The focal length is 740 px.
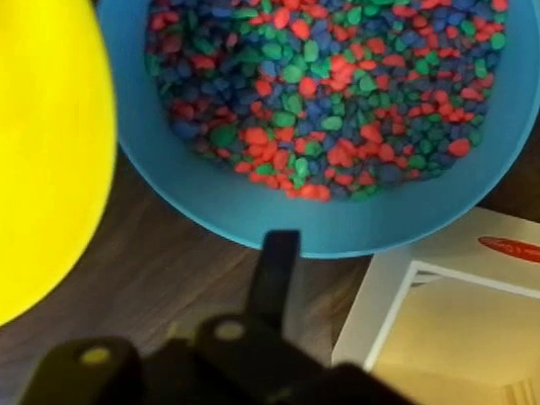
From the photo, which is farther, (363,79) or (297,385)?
(363,79)

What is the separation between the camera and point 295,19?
305 mm

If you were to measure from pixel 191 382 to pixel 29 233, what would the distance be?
13.1 cm

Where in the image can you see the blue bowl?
(313, 226)

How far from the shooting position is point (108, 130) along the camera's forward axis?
18.1cm

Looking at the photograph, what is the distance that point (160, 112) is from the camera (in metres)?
0.330

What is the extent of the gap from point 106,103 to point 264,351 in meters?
0.087

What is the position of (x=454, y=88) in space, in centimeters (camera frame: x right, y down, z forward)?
(8.1, -5.0, 31.9)

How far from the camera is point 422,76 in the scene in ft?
1.055

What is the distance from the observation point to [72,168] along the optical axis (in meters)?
0.215

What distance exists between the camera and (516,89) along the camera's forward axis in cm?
29.8

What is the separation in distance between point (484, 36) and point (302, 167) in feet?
0.329

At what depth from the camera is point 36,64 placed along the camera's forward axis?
9.55 inches

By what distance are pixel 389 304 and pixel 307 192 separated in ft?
0.234

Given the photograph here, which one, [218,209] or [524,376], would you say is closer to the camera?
[218,209]

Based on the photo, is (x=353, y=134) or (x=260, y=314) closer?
(x=260, y=314)

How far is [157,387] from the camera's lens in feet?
0.374

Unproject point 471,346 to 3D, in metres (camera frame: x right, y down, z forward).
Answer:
(0.125, 0.090, 0.453)
